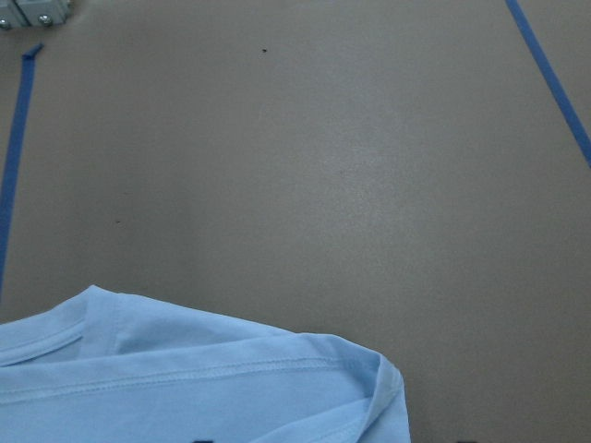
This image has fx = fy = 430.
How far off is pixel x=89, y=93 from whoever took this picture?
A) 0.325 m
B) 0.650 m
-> A
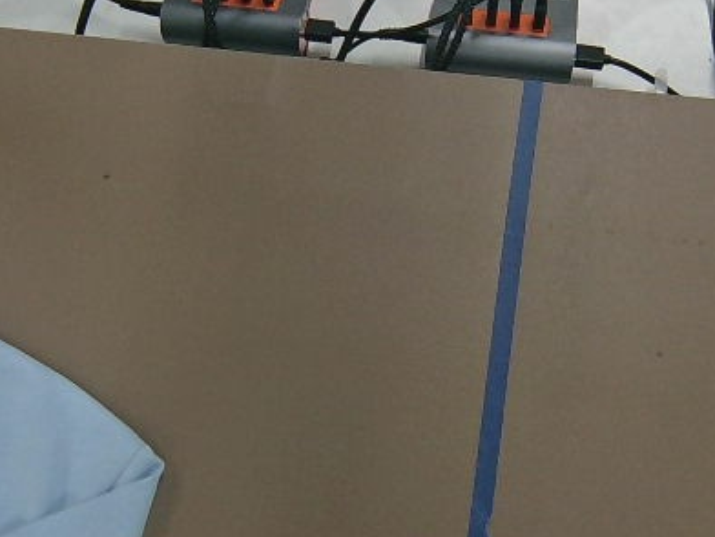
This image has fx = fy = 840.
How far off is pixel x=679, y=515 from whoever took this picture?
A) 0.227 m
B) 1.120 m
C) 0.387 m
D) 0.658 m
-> C
